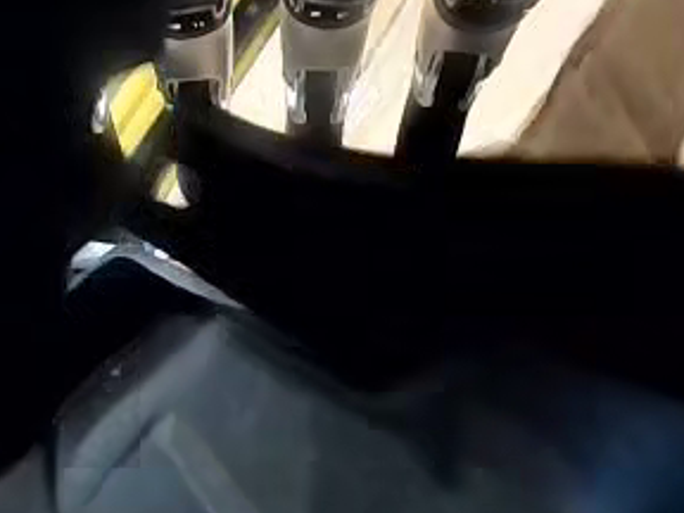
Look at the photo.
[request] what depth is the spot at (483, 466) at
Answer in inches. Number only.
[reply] 4.0
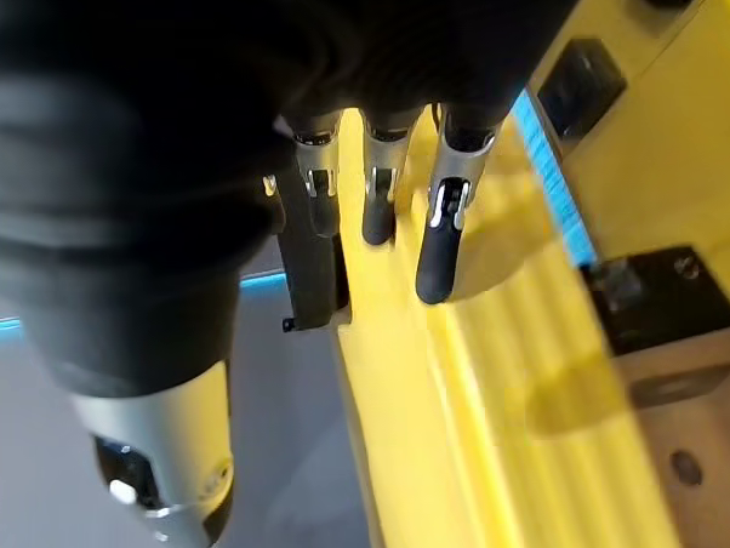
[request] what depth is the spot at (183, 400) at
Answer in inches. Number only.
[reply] 3.2
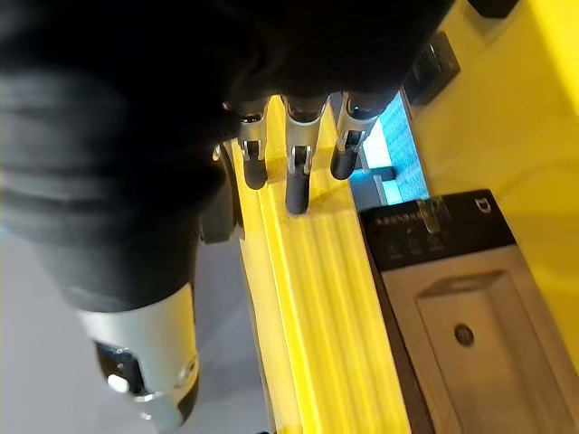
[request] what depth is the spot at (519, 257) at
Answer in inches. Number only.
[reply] 16.3
